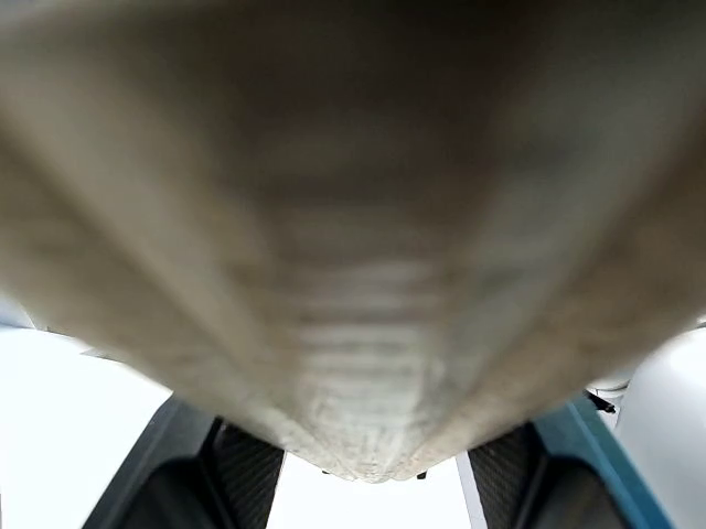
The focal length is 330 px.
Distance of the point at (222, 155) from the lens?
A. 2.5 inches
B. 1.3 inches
B
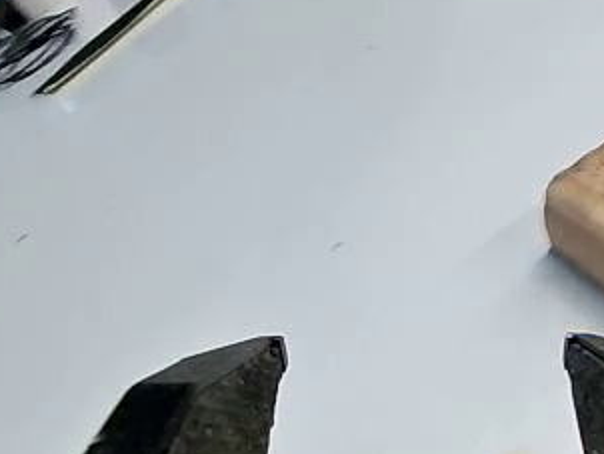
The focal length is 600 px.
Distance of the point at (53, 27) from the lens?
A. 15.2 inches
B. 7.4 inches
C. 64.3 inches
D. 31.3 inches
D
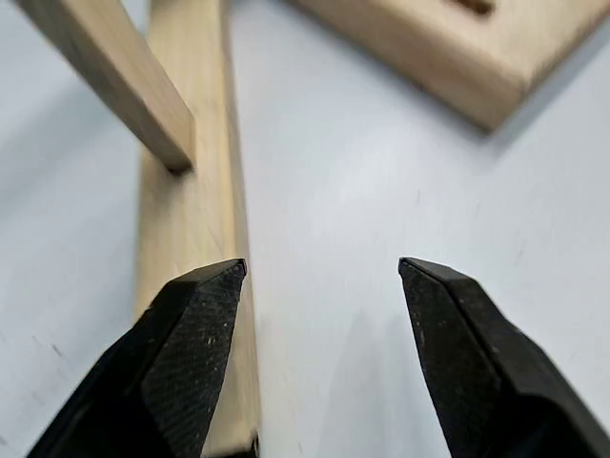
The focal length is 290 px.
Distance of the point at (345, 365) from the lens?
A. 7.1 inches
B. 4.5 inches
B
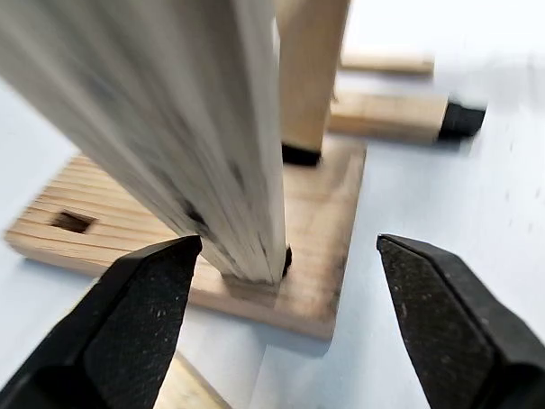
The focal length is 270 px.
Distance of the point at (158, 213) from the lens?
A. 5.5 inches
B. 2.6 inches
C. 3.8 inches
C
